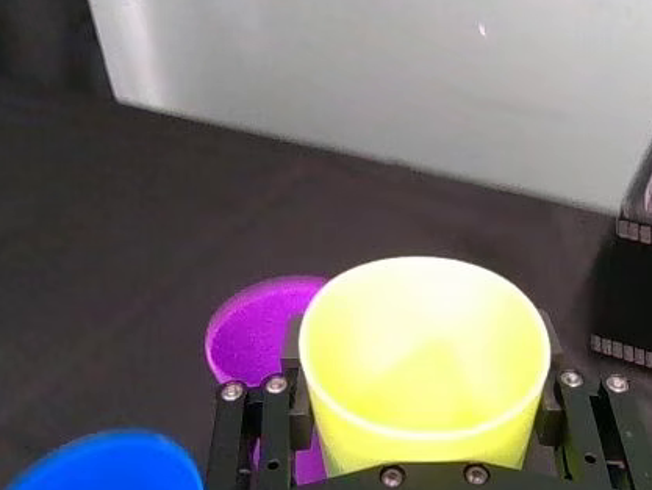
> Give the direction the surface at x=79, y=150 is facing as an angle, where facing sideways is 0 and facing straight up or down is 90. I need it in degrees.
roughly 90°
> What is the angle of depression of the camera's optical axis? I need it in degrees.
roughly 35°
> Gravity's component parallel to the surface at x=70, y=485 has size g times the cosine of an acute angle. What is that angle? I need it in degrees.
roughly 8°
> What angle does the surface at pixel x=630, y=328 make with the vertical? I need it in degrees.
roughly 0°
